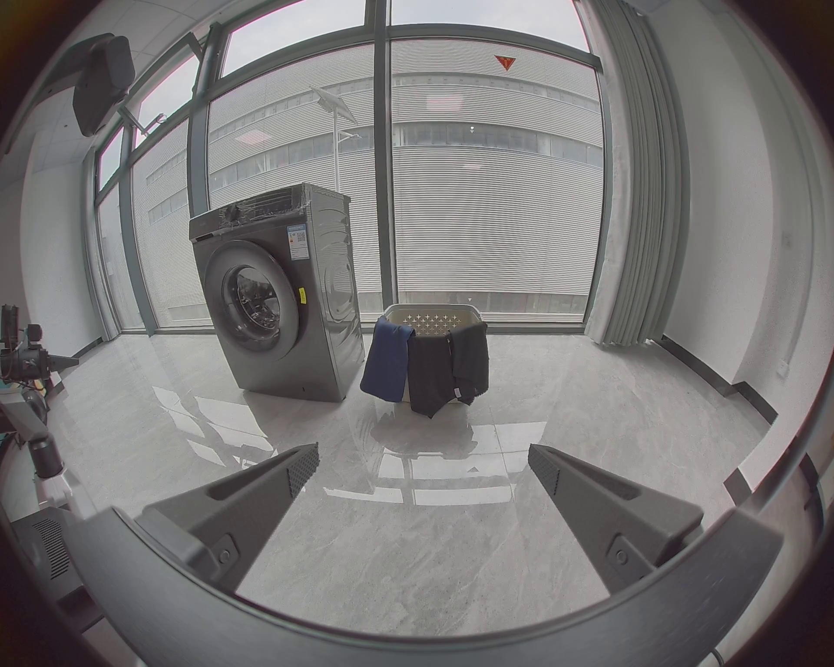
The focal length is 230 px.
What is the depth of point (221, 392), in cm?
93.6
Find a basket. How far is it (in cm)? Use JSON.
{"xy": [430, 318], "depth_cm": 100.3}
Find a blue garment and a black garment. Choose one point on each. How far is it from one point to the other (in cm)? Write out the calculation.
Blue garment: at (386, 367), depth ~ 78.6 cm
Black garment: at (430, 355), depth ~ 76.9 cm
Difference across the image ~ 15.7 cm
Depth difference = 78.6 - 76.9 = 1.7 cm
Straight-line distance = sqrt(difference across the image**2 + depth difference**2) = sqrt(15.7**2 + 1.7**2) = 15.8 cm
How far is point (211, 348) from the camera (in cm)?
137.9
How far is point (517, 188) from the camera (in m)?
1.182
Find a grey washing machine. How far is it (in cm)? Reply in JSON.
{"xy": [273, 255], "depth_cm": 64.5}
